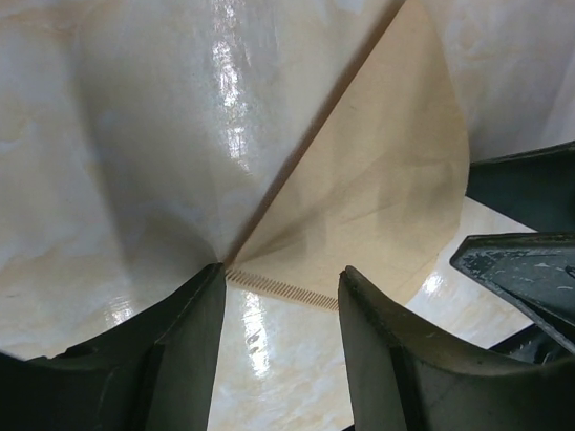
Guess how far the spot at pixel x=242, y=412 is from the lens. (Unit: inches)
About 7.8 inches.
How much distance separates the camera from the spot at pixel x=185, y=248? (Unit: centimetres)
About 13.9 centimetres.
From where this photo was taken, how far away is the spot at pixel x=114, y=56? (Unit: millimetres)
About 103 millimetres.
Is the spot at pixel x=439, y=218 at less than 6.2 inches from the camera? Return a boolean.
False
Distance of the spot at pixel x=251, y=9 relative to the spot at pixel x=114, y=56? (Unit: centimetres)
About 3.9 centimetres.
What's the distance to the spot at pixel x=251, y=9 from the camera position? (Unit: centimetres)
About 11.4 centimetres.
